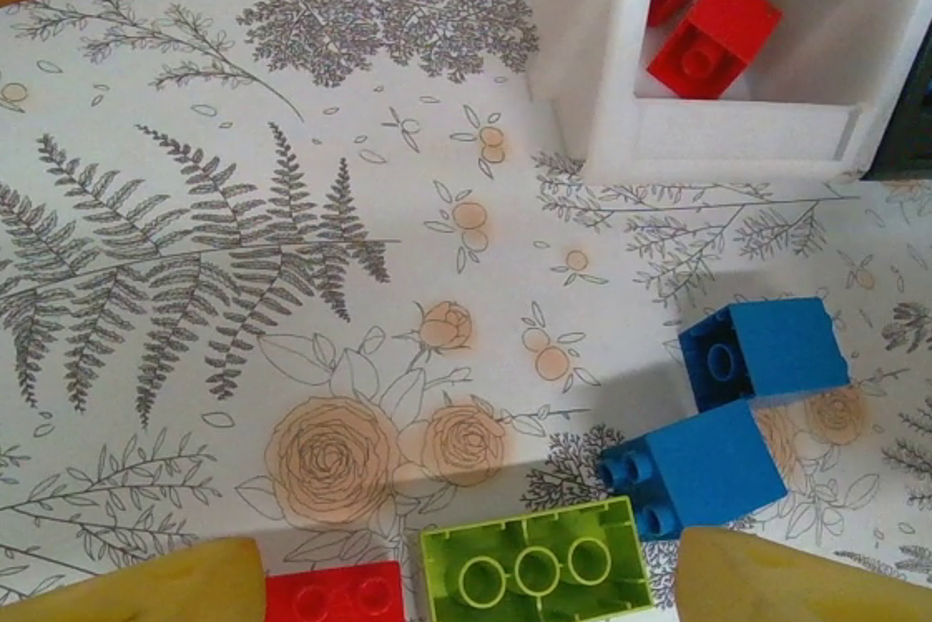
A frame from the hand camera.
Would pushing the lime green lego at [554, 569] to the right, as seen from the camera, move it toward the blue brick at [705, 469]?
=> yes
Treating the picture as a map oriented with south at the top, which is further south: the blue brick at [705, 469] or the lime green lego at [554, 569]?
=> the blue brick
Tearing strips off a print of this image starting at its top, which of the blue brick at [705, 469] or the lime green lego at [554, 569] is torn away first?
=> the blue brick
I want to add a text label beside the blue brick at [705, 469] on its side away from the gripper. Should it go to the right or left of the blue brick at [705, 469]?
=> right
